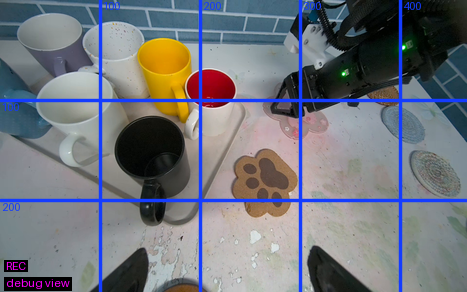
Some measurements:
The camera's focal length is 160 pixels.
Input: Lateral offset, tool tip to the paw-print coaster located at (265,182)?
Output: 7.0 centimetres to the right, roughly.
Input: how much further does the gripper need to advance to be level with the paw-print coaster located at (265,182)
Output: The paw-print coaster located at (265,182) is 18.8 centimetres ahead.
